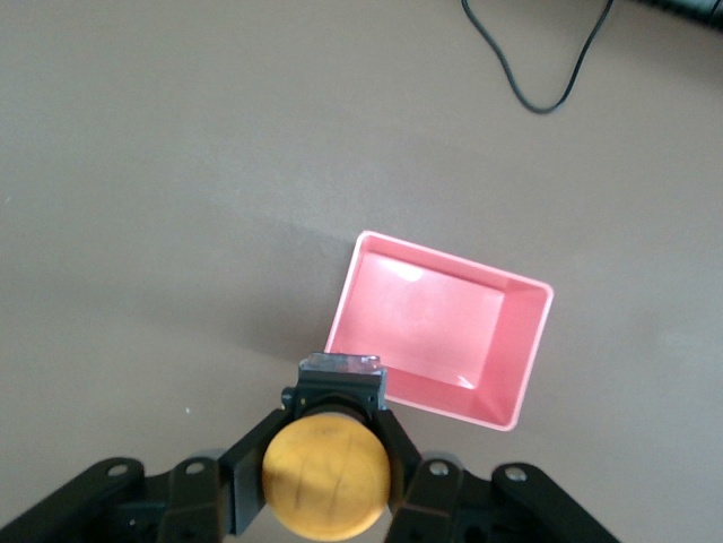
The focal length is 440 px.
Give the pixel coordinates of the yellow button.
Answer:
[327,476]

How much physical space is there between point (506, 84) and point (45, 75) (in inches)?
15.17

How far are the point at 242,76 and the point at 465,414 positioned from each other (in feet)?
1.061

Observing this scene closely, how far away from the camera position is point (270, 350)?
1.204 feet

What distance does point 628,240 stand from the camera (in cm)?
37.9

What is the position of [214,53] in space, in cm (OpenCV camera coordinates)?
(-12.6, -18.4, 36.3)

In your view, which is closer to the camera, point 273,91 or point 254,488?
point 254,488

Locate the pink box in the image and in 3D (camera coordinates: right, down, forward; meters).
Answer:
[442,328], at (0.066, 0.047, 0.371)

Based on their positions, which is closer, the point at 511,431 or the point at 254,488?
the point at 254,488

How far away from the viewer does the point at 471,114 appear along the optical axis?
373 millimetres

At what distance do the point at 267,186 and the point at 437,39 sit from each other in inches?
7.56

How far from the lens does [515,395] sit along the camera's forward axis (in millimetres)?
312

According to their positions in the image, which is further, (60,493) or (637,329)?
(637,329)

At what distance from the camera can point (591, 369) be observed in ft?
1.242

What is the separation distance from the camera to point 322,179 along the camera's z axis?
14.47 inches

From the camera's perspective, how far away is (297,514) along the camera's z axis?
0.421 ft

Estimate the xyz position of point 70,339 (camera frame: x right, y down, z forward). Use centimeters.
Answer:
(-24.4, 5.5, 36.0)

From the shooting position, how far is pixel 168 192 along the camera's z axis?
0.362 meters

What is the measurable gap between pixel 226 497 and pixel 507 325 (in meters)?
0.290
